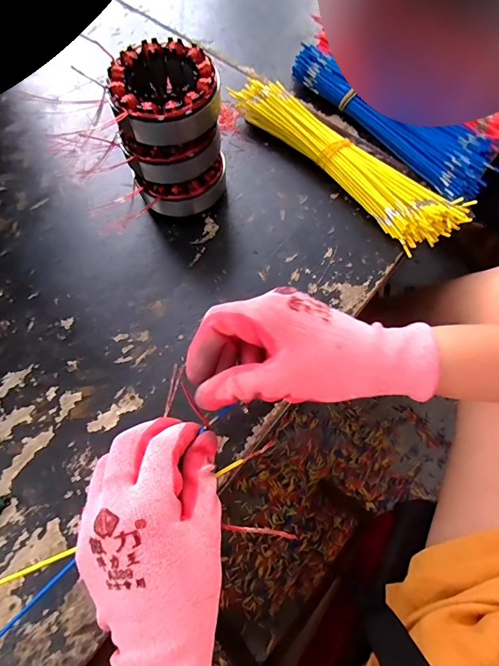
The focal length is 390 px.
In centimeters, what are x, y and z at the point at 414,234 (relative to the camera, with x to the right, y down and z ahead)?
(15.8, -9.5, 37.3)

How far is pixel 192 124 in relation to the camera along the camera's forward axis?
314mm

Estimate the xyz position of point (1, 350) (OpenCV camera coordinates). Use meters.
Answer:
(-0.216, 0.015, 0.340)

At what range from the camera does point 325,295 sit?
1.177 feet

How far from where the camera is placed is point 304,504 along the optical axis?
80.5 cm

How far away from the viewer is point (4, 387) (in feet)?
1.068

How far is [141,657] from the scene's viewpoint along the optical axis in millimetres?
190

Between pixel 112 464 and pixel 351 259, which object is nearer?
pixel 112 464

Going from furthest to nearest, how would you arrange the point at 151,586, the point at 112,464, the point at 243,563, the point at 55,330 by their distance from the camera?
1. the point at 243,563
2. the point at 55,330
3. the point at 112,464
4. the point at 151,586

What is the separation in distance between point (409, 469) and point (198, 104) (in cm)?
81.0

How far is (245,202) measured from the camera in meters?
0.399

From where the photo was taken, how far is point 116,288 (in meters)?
0.364

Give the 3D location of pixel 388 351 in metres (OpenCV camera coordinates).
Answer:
(0.081, 0.011, 0.228)

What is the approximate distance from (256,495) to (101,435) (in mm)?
579

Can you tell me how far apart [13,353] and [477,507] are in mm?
444

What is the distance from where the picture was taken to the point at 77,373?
33.0 centimetres

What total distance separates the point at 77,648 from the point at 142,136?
365 millimetres

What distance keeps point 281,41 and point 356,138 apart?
18.6 cm

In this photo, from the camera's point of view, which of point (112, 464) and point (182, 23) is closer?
point (112, 464)

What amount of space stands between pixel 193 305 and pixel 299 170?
19.0 centimetres

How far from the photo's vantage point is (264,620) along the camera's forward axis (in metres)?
0.728

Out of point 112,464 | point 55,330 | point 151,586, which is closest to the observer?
point 151,586

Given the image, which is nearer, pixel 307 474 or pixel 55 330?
pixel 55 330
